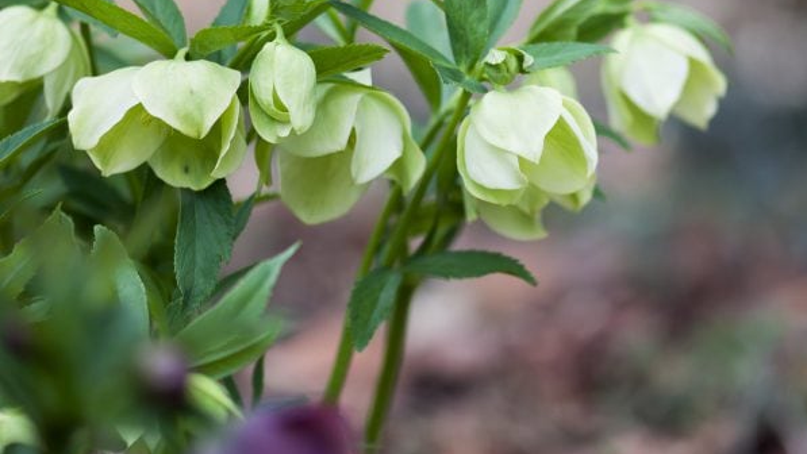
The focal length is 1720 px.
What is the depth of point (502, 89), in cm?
57.0
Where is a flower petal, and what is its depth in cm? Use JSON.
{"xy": [187, 93], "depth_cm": 53.4}
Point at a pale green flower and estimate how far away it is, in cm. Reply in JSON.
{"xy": [161, 120], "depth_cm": 55.6}
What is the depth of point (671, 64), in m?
0.640
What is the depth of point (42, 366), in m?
0.418
